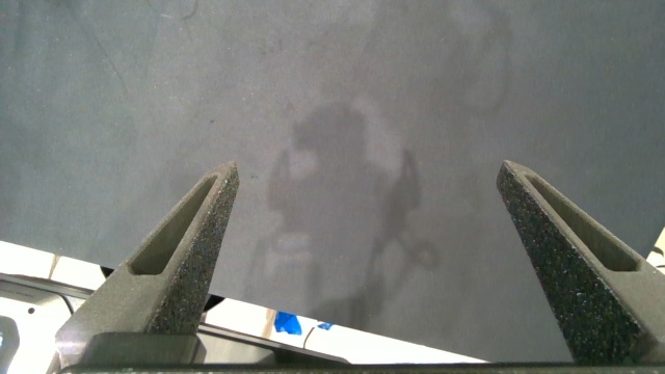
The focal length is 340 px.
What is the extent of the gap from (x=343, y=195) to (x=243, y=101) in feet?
0.38

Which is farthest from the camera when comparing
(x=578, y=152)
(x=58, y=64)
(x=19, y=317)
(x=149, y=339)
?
(x=19, y=317)

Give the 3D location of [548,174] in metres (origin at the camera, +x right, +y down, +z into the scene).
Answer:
(0.188, -0.012, 0.299)

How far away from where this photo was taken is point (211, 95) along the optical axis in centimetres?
27.7

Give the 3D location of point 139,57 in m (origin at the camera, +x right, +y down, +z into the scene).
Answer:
(-0.159, -0.105, 0.269)

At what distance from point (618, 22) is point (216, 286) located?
1.355ft

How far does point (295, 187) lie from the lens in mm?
297

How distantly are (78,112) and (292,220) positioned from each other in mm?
199

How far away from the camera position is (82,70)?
0.886 feet

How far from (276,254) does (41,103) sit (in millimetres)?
231

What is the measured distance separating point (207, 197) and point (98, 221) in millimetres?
265

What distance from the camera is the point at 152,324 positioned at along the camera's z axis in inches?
2.56

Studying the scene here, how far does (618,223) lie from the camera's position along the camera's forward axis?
31.2 cm

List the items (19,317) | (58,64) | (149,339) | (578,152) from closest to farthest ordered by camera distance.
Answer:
(149,339) → (58,64) → (578,152) → (19,317)

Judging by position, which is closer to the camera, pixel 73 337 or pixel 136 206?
pixel 73 337

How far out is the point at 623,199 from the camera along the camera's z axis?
307 millimetres

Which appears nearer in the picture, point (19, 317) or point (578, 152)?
point (578, 152)

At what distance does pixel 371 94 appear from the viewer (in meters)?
0.28

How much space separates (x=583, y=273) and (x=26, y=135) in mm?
382

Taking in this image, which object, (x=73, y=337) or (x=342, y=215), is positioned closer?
(x=73, y=337)

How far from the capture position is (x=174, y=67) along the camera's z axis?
0.891ft

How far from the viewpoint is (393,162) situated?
0.29m

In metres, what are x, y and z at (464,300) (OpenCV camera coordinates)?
(0.124, 0.110, 0.326)
